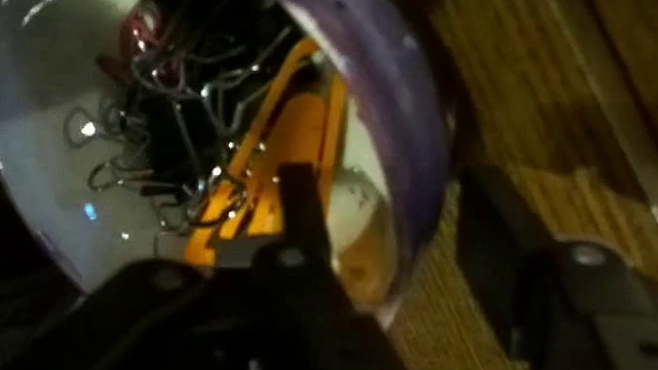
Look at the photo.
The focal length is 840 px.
[request] Next, the distance between the spot at pixel (624,219) and the small purple bowl seen at (375,41). A rough figure will do.
[reply] A straight line from the spot at pixel (624,219) to the small purple bowl seen at (375,41) would be 3 inches long.
[request] The spot at pixel (451,199) to the spot at pixel (280,99), how far? A rough figure will do.
[reply] As the crow flies, the spot at pixel (451,199) to the spot at pixel (280,99) is 2 inches.
[request] At what distance from the camera does the small purple bowl seen at (375,41) appear? A rough figure will do.
[reply] From where the picture was taken, the small purple bowl seen at (375,41) is about 6 inches away.
[request] Checking: how far is the spot at pixel (532,198) from the spot at pixel (555,76)? A rough figure will do.
[reply] Taking depth into account, the spot at pixel (532,198) and the spot at pixel (555,76) are 1 inch apart.
